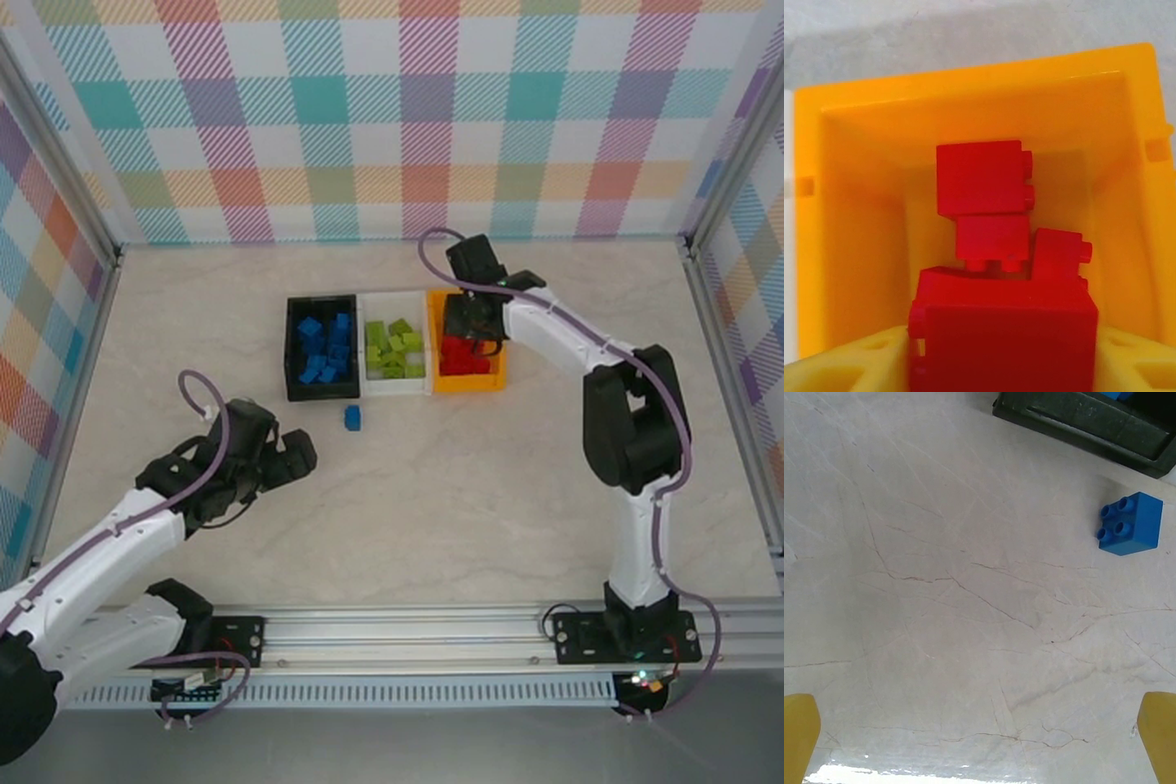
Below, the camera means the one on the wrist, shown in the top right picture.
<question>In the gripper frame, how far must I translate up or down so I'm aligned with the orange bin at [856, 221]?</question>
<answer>1.0 centimetres up</answer>
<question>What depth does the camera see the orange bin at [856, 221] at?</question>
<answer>About 13.4 centimetres</answer>
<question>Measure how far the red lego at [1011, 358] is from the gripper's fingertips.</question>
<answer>About 1.9 centimetres</answer>
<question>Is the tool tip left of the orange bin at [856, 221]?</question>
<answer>No</answer>
